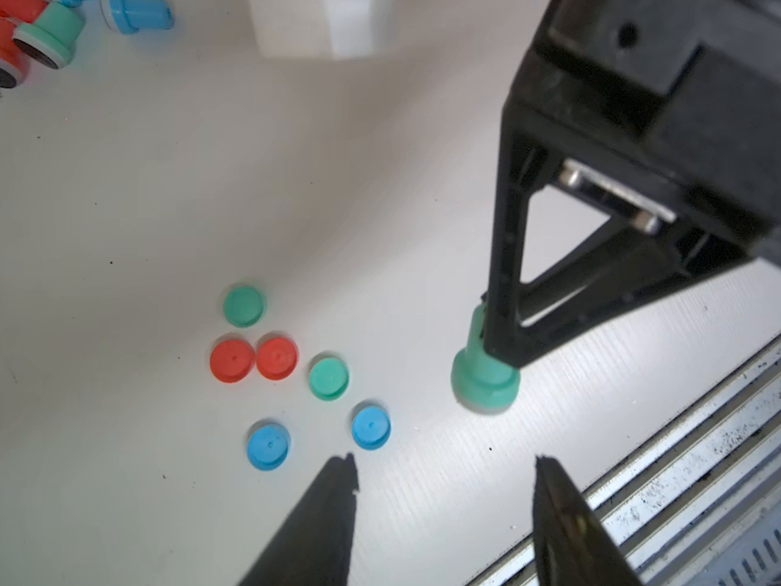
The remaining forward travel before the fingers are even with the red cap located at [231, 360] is 14.5 centimeters.
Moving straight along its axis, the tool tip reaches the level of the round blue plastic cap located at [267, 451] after 11.9 centimeters.
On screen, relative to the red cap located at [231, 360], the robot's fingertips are lower.
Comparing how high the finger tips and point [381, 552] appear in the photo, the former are higher.
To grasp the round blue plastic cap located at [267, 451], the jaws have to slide left.
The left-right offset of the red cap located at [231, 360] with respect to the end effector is 14.0 centimeters to the left.
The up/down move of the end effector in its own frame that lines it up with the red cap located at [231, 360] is 9.3 centimeters down.
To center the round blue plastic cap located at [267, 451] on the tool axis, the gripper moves 11.6 centimeters to the left and 14.2 centimeters down.
